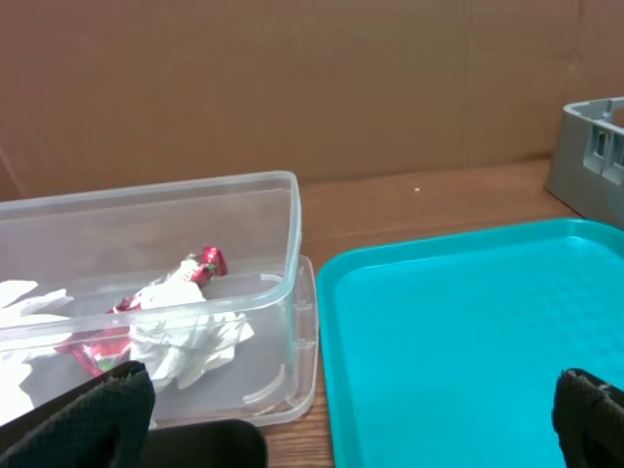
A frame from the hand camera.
sensor-to-pixel <151, 368> distance - 0.274 m
which nearer pixel <100, 440> vs pixel <174, 105> - pixel <100, 440>
farther-by pixel <177, 25> vs pixel <144, 299> - 0.169 m
which farther pixel <356, 196> vs pixel <364, 265> - pixel <356, 196>
pixel <144, 299> ↔ pixel <356, 196> distance - 0.304 m
point-to-point distance pixel <174, 105>–pixel <151, 368> - 0.402 m
